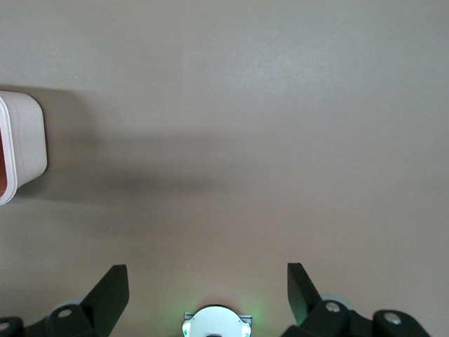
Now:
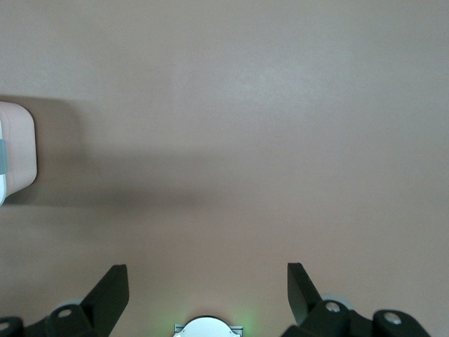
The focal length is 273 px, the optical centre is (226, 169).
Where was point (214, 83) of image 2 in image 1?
[224, 71]
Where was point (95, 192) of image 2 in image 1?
[104, 183]
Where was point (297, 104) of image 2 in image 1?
[311, 93]
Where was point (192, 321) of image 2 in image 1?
[202, 309]
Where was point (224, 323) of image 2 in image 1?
[233, 312]
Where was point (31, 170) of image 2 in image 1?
[42, 160]
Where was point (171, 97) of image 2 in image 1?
[180, 86]
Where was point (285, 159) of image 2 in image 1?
[298, 149]
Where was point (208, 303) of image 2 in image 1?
[217, 293]
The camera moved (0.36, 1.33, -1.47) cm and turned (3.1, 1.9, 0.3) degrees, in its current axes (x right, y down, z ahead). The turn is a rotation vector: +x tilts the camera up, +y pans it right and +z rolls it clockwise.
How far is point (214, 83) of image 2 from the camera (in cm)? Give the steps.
Match in image 1: (224, 71)
Lens distortion: small
Without the rotation = (224, 71) rotated by (-3.1, -1.9, -0.3) degrees = (215, 87)
Disparity in y = 87 - 83 = 4 px, too small to triangulate
Depth by eye ≈ 60.6 cm
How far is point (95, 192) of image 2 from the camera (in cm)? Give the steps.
Match in image 1: (104, 183)
Lens distortion: small
Without the rotation = (104, 183) rotated by (-3.1, -1.9, -0.3) degrees = (93, 199)
Disparity in y = 199 - 192 = 7 px, too small to triangulate
Depth by eye ≈ 65.8 cm
